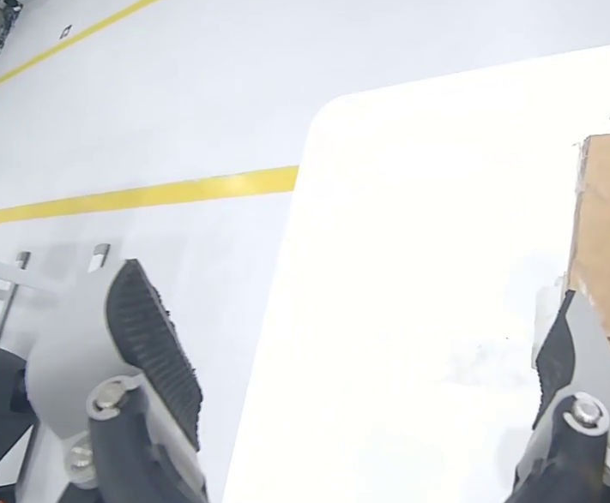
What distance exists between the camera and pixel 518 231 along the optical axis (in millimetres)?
375

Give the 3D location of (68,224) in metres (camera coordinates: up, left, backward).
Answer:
(0.130, 1.177, -2.178)

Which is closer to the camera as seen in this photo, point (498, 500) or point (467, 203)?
point (498, 500)

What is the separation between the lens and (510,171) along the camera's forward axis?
402 millimetres

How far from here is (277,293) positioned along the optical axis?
50.8 centimetres

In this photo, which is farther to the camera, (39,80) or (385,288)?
(39,80)

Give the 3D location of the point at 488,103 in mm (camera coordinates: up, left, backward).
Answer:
(168, -205, -444)

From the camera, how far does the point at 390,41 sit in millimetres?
1418

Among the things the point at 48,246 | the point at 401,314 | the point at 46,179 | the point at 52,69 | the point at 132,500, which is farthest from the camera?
the point at 52,69

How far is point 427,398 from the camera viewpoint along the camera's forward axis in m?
0.37

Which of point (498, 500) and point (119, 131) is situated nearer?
point (498, 500)

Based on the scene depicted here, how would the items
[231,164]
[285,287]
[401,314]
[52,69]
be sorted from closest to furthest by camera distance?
1. [401,314]
2. [285,287]
3. [231,164]
4. [52,69]

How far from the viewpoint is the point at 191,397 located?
0.378 ft

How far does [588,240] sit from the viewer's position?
197mm

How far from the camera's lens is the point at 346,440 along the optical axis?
1.299ft

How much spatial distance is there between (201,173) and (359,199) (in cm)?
135.0

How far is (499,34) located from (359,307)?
1.16 m

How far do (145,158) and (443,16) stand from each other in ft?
4.62

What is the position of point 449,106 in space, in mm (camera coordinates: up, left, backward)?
(170, -169, -469)

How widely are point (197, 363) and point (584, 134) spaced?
1278 millimetres

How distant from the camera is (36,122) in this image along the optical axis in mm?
2948

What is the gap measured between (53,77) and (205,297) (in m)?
2.56

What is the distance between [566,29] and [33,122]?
319.4 cm
